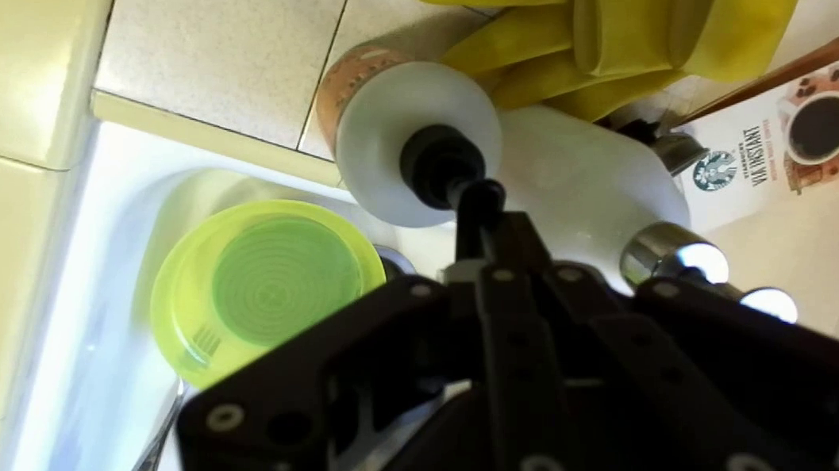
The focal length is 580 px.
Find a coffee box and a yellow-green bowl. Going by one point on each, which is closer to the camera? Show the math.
Coffee box: pixel (804, 127), depth ≈ 36.6 cm
Yellow-green bowl: pixel (275, 262), depth ≈ 47.3 cm
Comparison: 36.6 < 47.3
Answer: coffee box
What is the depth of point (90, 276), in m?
0.351
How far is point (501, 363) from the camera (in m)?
0.091
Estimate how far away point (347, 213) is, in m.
0.471
